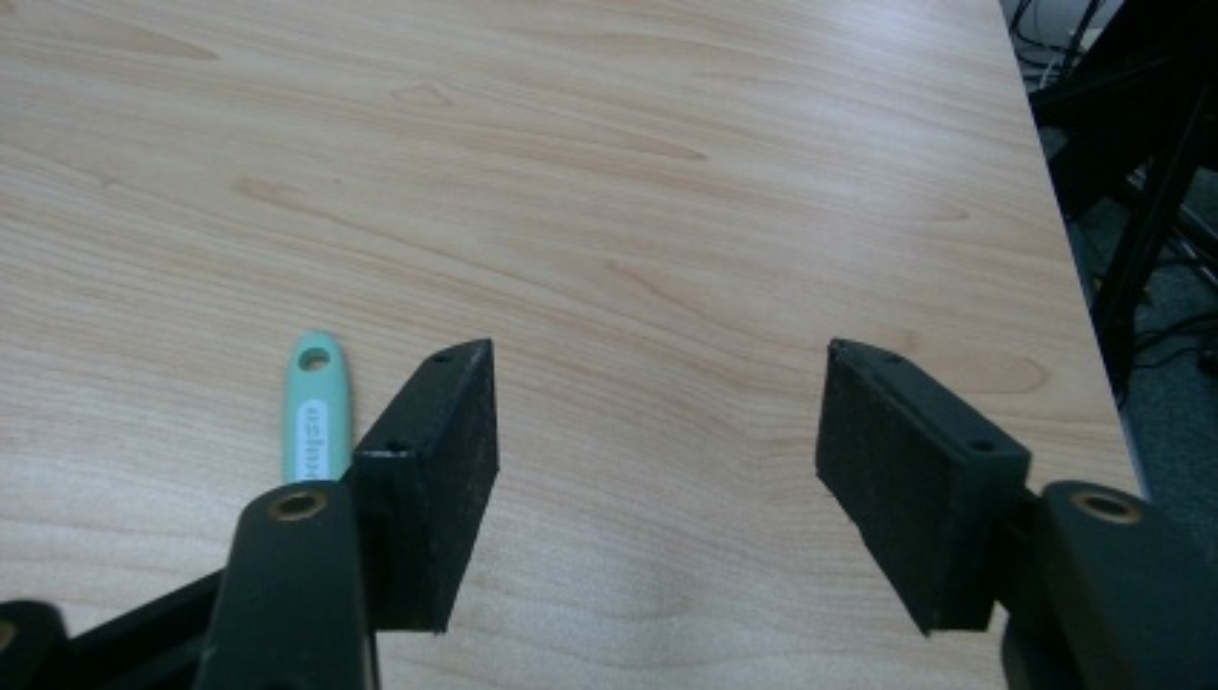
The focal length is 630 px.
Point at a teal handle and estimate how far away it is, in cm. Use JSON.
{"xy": [320, 389], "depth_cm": 15.5}
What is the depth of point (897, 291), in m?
0.205
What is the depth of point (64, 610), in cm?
12.9
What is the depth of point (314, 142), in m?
0.204
